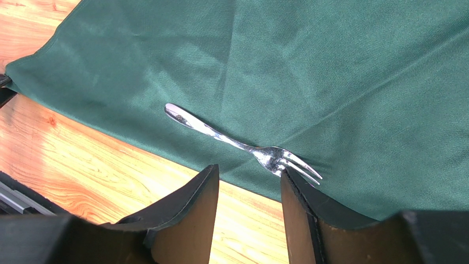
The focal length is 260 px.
| side offset the silver fork at (274, 157) | right: 22 mm |
| end effector lateral offset to the fork handle at (176, 113) | left: 73 mm |
| the silver fork at (274, 157) depth (from camera) | 219 mm |
| the fork handle at (176, 113) distance along gripper axis | 101 mm |
